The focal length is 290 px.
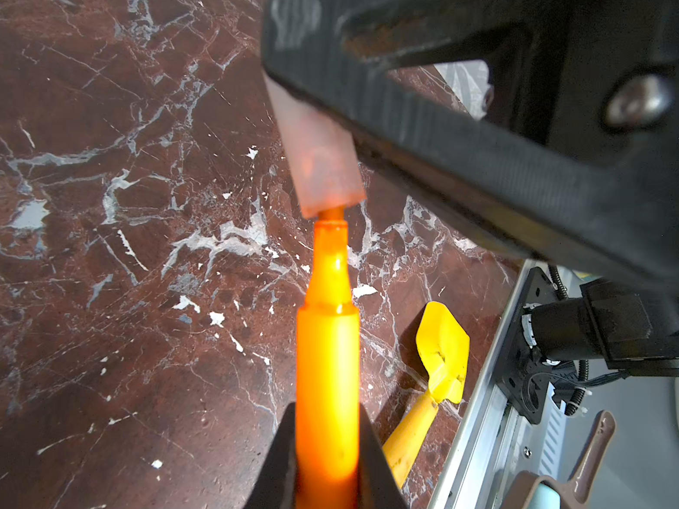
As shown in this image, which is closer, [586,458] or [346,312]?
[346,312]

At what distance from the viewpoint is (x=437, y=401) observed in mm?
247

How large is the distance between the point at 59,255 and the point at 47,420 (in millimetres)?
87

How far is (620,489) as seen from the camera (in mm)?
370

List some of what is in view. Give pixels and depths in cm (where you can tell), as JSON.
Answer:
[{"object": "translucent pinkish pen cap", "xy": [321, 166], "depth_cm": 6.2}, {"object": "orange pen", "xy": [327, 354]}]

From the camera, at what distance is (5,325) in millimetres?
150

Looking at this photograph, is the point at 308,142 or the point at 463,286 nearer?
the point at 308,142

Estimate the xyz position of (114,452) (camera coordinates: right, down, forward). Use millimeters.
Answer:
(-125, 103, 157)

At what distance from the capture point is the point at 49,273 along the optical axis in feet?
0.543

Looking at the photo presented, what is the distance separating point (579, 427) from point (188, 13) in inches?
24.27

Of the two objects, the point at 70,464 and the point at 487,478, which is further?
the point at 487,478

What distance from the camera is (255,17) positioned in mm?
324

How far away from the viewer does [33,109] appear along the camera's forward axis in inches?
7.37

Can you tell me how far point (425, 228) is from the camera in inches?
13.85

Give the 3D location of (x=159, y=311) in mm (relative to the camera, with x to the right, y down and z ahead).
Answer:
(-119, 35, 188)

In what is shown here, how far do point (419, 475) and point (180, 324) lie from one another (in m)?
0.220

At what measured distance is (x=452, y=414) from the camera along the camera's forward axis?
28.1 centimetres
